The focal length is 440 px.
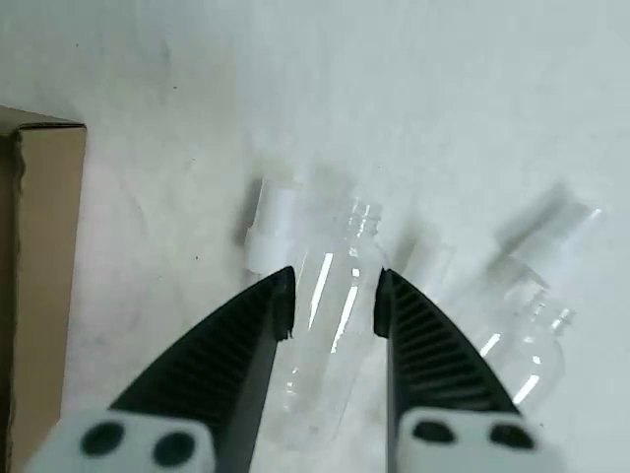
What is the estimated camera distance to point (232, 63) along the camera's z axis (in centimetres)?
20.2

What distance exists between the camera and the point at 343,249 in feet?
0.730

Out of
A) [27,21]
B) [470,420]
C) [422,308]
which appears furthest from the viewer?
[27,21]

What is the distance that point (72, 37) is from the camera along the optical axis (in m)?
0.195

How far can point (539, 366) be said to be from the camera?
24.1 centimetres

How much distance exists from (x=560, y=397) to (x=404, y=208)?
0.460ft

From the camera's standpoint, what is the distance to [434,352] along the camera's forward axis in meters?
0.101

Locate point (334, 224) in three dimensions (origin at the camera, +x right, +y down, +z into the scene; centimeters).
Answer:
(0.5, -0.6, 21.9)

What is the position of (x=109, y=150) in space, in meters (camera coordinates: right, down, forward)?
(-0.098, -0.040, 0.205)

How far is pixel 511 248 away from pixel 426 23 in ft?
0.386

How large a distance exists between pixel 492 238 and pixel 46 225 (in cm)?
20.3

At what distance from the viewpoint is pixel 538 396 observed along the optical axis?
24.6 centimetres

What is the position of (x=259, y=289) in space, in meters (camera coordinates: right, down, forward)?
(-0.018, 0.015, 0.126)

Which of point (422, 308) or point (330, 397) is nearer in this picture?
point (422, 308)

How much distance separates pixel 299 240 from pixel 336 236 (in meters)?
0.018

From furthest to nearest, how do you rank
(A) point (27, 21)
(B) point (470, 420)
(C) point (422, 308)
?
1. (A) point (27, 21)
2. (C) point (422, 308)
3. (B) point (470, 420)

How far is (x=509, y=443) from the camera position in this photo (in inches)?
2.96

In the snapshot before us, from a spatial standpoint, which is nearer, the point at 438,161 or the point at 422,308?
the point at 422,308

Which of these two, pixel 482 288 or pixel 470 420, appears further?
pixel 482 288

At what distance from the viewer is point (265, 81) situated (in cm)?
20.5

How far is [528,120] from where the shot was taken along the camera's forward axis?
217 millimetres

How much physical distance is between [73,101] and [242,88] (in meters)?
0.075

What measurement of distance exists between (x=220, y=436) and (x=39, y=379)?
16.0 centimetres
